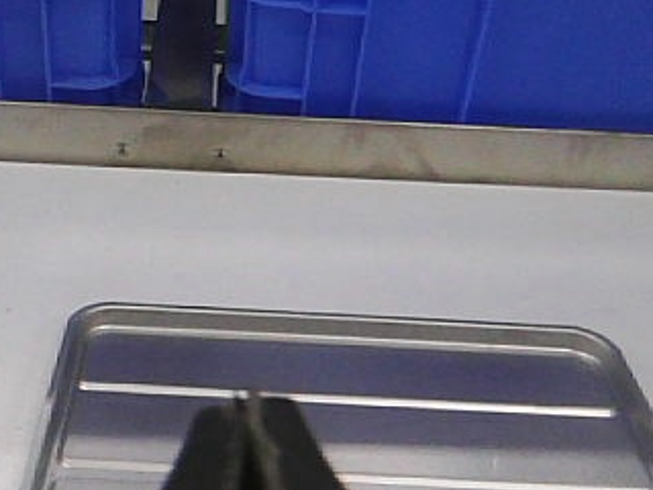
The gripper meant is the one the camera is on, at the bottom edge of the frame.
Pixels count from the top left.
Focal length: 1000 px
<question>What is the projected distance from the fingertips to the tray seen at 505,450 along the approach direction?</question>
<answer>23.1cm</answer>
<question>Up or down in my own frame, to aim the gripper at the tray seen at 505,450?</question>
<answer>down</answer>
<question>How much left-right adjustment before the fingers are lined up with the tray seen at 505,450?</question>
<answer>right by 10.1cm</answer>
